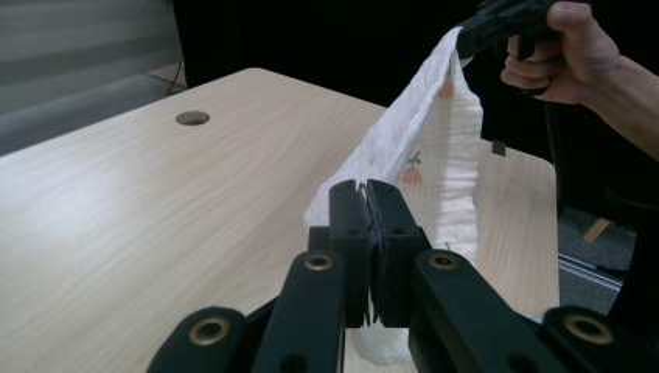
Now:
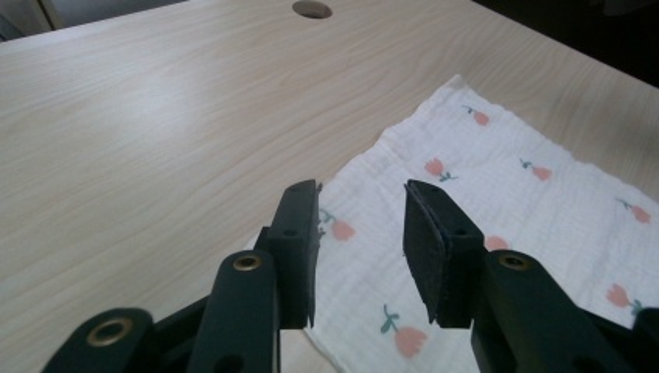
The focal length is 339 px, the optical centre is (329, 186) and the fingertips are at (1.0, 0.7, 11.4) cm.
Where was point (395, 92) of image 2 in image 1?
[258, 172]
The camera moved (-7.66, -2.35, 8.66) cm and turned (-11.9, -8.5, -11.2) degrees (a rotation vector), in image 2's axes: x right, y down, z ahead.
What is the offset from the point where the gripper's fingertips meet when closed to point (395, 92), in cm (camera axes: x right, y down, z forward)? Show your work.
Same point in image 1: (258, 172)
Lens distortion: small
Without the rotation = (258, 172) rotated by (11.9, 8.5, 11.2) degrees = (319, 92)
Shift in x = 319 - 395 = -76 px
Pixels from centre = 319 - 329 = -10 px
Depth = (focal length * move right - pixels from centre * move ahead) / shift = (339 * (-7.66) - (-10) * 8.66) / (-76) = (-2596.74 - (-86.6)) / (-76) = -2510.14 / (-76) = 33.0 cm
Right of the camera = (x - centre x) * depth / focal length = (395 - 329) * 33.0 / 339 = 6.4 cm
Down from the camera = (y - centre y) * depth / focal length = (92 - 186) * 33.0 / 339 = -9.2 cm
Offset = (right, down, depth) - fingertips = (6.4, -9.2, 33.0) - (1.0, 0.7, 11.4) = (5.4, -9.9, 21.6) cm
Between the fingers? no
